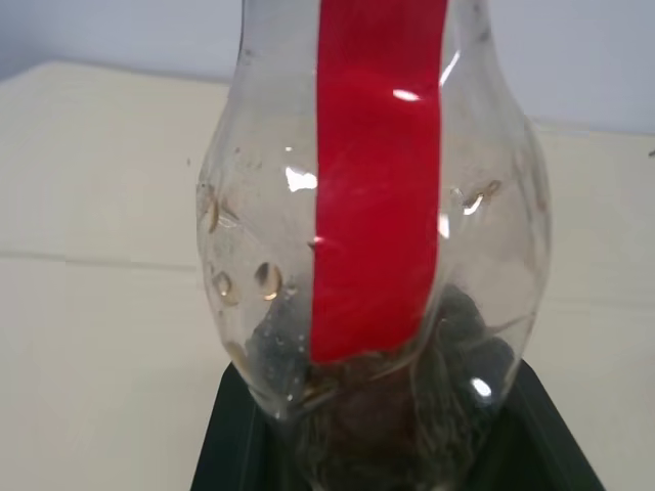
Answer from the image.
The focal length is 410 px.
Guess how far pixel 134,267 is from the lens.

About 231 mm.

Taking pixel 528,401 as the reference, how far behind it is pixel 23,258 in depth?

About 161 mm.

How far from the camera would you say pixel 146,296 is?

About 214 mm.

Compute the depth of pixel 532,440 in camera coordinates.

About 61 mm.

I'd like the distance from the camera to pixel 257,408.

About 63 mm.

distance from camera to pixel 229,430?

About 62 mm.

